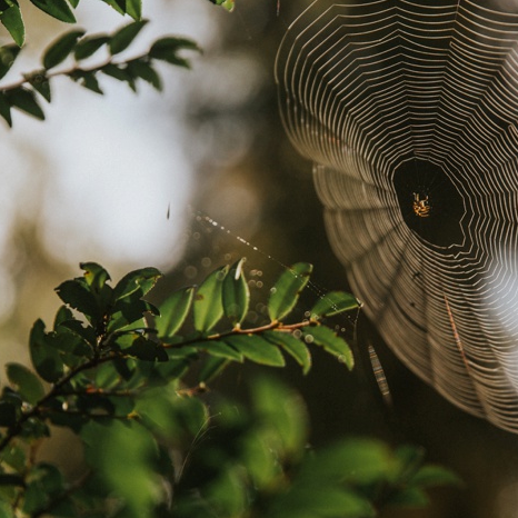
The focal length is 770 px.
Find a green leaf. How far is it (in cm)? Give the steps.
Position in the image: (350, 462)
Endpoints: (301, 467), (394, 459)
Size in pixels = √((394 - 301)² + (467 - 459)²) = 93 px
Actual size ≈ 2.7 cm
Depth = focal length × actual size / size in pixels = 770 × 2.7 / 93 = 22.4 cm
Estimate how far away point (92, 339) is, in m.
0.33
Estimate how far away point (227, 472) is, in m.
0.23
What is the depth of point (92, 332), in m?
0.33
